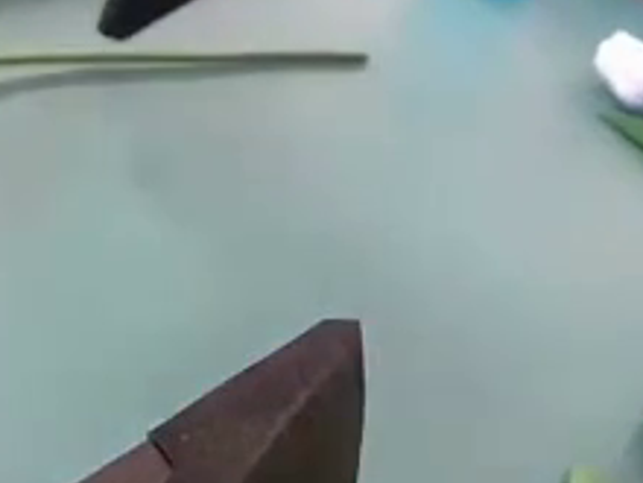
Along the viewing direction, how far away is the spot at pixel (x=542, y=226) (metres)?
Depth: 0.422 metres.

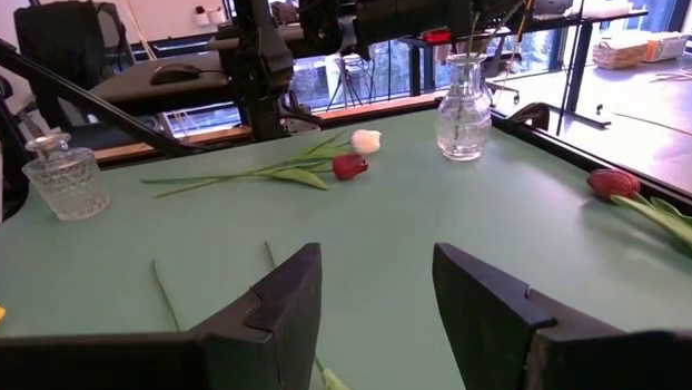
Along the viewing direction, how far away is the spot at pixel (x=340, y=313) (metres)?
Depth: 0.281 metres.

